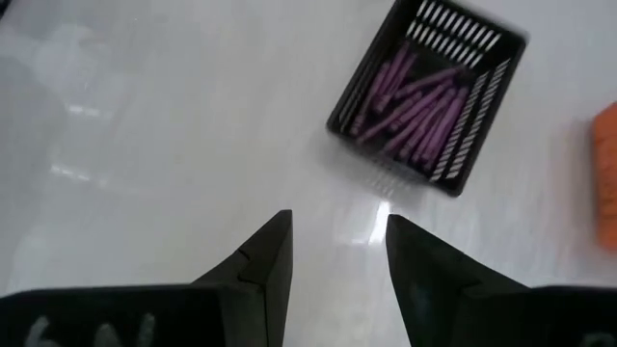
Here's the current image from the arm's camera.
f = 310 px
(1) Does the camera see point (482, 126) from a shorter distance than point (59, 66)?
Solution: yes
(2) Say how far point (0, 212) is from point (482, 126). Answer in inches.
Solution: 16.2
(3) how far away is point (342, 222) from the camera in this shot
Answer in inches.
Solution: 10.9
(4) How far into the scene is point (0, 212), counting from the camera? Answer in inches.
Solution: 10.7
